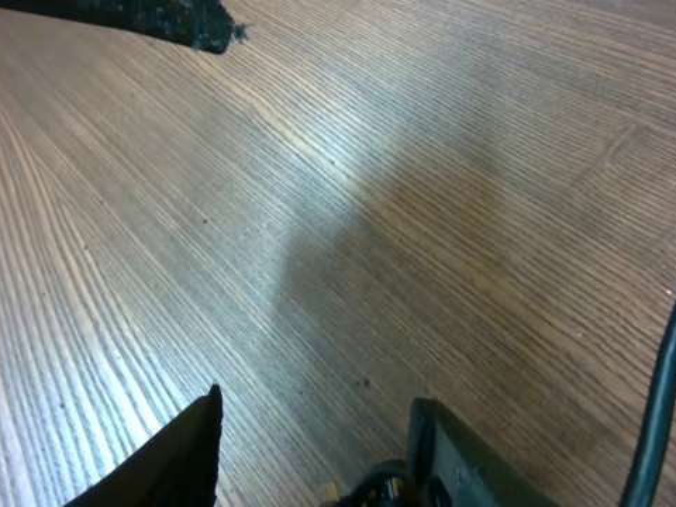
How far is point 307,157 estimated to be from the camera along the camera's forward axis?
23.4cm

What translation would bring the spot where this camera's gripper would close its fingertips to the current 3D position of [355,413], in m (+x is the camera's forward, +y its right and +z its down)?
(0.085, 0.011, 0.028)

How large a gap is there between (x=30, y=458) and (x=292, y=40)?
0.878 ft

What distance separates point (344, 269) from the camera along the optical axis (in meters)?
0.20

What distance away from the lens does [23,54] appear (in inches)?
14.76

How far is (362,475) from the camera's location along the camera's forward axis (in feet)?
0.56

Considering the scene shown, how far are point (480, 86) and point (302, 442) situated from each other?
178mm

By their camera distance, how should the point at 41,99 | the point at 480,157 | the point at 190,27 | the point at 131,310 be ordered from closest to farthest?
the point at 190,27 → the point at 480,157 → the point at 131,310 → the point at 41,99

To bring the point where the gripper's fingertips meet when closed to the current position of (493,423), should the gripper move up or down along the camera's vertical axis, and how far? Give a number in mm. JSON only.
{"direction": "down", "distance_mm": 26}

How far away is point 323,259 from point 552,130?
11.4 cm

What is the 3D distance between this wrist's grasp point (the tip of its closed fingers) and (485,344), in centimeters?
9.9

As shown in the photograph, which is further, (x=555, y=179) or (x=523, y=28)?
(x=523, y=28)

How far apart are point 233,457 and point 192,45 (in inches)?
6.28

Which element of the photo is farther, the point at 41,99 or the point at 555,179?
the point at 41,99

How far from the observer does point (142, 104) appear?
0.29 m

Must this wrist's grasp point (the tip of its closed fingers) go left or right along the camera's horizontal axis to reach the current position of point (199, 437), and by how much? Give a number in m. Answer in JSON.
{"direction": "left", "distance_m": 0.020}

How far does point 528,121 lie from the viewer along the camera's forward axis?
0.665 ft

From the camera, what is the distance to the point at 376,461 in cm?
17.1

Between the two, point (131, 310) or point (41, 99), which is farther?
point (41, 99)

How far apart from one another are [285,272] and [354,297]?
0.04 m

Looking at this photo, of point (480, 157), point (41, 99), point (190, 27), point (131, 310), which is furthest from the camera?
point (41, 99)

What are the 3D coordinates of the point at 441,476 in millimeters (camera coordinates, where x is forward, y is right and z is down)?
(79, 18, 38)

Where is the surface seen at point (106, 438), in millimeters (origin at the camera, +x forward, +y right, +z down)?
(211, -110, 88)

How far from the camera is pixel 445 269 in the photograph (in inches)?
7.47

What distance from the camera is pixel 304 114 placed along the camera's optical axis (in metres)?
0.25

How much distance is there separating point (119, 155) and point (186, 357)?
0.484ft

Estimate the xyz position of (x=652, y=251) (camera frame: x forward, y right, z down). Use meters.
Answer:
(0.168, 0.114, -0.001)
